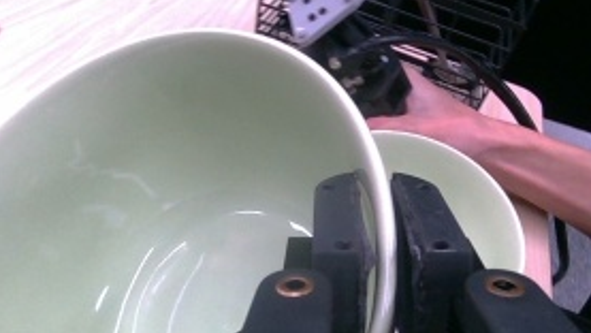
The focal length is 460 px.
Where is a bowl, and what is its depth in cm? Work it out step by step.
Pixel: (417, 156)
Edge pixels: (391, 130), (524, 254)
Size in pixels = √((524 − 391)² + (254 − 130)²) = 182 px
Real size ≈ 10.1 cm
Depth = focal length × real size ÷ size in pixels = 460 × 10.1 ÷ 182 = 25.5 cm
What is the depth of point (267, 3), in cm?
39.5
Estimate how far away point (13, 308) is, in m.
0.134
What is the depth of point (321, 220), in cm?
8.6
